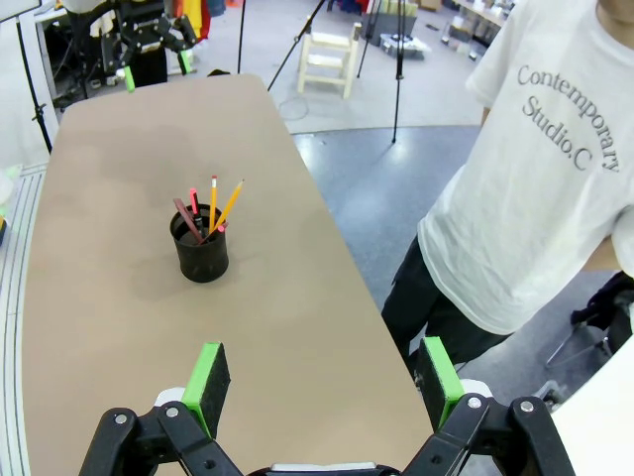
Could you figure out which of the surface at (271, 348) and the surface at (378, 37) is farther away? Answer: The surface at (378, 37).
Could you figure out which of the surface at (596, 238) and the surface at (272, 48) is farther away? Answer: The surface at (272, 48).
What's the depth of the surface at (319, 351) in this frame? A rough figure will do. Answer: 20 in.
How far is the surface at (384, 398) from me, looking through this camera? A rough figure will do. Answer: 19 in.
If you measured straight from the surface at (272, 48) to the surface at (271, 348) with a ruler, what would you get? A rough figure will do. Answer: 137 in.
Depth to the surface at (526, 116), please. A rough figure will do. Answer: 18 in.
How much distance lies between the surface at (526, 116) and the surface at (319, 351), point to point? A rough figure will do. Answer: 19 in.
